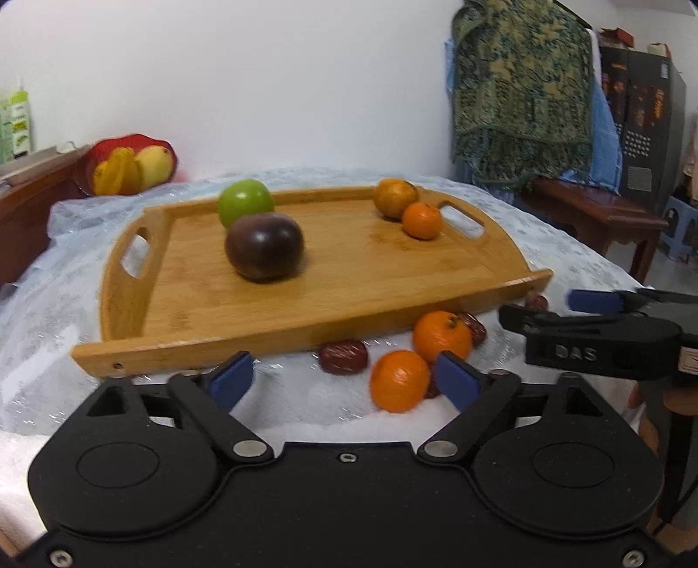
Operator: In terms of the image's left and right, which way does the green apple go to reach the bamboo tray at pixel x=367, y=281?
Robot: right
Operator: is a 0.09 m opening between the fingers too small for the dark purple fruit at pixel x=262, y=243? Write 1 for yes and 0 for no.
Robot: 0
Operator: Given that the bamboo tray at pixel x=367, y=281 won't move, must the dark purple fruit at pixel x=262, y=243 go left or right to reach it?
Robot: right
